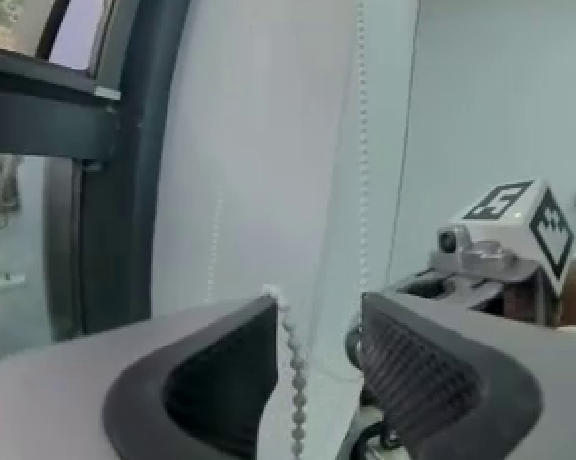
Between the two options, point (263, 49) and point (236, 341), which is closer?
point (236, 341)

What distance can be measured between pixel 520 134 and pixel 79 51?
1916 millimetres

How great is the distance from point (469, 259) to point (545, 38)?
1969 millimetres

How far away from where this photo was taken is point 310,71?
0.25 m

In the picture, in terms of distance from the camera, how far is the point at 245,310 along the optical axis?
107 millimetres

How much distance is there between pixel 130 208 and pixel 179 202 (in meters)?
0.06

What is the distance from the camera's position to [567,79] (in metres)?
1.11

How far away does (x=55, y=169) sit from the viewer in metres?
0.40

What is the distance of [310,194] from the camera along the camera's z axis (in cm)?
27.8

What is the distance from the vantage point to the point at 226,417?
0.09 metres

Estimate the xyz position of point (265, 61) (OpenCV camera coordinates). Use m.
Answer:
(-0.027, -0.171, 0.272)

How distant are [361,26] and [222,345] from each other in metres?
0.28

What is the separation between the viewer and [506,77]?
4.162 ft

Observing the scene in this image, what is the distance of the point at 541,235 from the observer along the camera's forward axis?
159mm

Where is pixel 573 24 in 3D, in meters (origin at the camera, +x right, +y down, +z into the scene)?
(1.706, -1.128, 0.992)

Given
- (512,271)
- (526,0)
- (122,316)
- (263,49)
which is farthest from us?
(526,0)

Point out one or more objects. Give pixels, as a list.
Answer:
- chain [298, 400]

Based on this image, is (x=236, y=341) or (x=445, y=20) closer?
(x=236, y=341)
